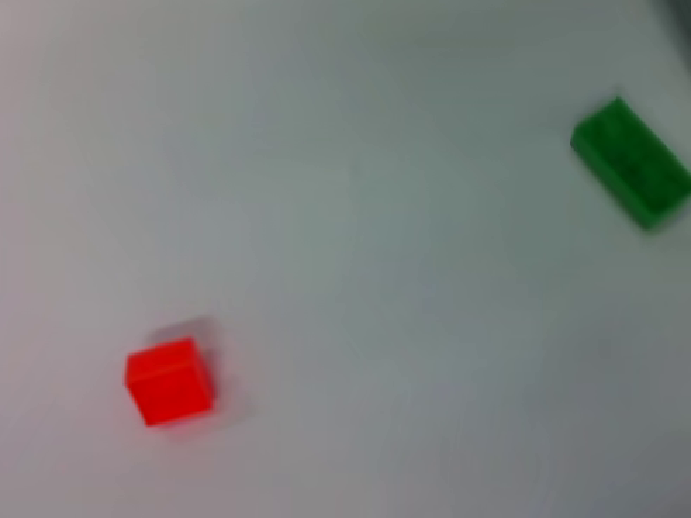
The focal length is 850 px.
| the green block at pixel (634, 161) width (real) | 0.02 m |
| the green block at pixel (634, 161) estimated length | 0.03 m |
